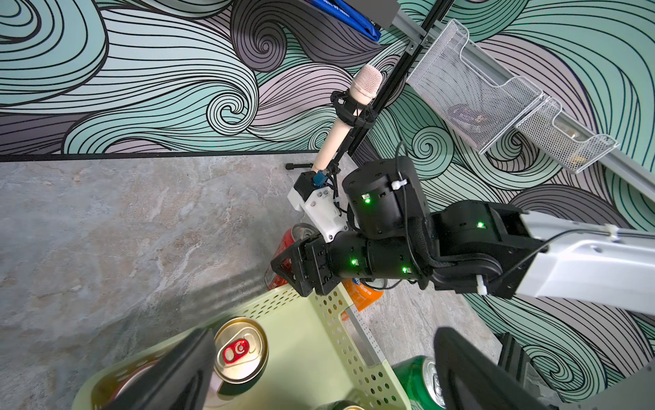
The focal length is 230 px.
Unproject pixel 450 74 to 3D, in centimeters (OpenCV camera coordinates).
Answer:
(31.4, -31.0, 56.6)

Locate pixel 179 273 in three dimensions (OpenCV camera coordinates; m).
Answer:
(-0.215, 0.090, 0.342)

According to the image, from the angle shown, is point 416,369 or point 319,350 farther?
point 319,350

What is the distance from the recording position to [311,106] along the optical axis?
642 millimetres

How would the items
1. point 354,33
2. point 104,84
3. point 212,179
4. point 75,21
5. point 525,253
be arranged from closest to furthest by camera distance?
point 525,253 < point 75,21 < point 104,84 < point 212,179 < point 354,33

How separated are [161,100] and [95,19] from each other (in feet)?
0.410

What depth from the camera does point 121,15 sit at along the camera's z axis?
12.52 inches

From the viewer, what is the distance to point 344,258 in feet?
0.933

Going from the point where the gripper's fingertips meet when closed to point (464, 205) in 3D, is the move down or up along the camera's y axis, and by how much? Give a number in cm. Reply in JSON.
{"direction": "up", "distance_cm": 5.4}

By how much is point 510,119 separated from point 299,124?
0.509 m

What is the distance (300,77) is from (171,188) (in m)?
0.369

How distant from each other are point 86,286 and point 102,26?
12.86 inches

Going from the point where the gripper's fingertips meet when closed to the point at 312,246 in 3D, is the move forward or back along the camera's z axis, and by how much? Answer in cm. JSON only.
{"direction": "forward", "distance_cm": 19.6}

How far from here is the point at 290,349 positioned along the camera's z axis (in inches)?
13.60

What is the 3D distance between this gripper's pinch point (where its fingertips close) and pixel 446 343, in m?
0.047

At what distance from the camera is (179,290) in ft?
1.077

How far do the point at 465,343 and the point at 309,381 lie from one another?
0.321 metres

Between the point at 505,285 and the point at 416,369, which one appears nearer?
the point at 505,285

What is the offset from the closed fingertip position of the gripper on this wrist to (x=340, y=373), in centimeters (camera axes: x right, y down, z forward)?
(2.8, 19.1, 26.4)

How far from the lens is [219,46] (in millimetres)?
414

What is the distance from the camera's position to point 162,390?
0.066 meters

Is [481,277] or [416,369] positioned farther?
[416,369]

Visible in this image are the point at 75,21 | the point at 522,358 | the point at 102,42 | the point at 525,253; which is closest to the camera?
the point at 525,253

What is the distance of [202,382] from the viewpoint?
0.281 ft

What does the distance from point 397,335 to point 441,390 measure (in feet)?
1.377

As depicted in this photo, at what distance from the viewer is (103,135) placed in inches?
15.82

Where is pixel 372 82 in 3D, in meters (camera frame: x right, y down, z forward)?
(0.084, -0.204, 0.394)
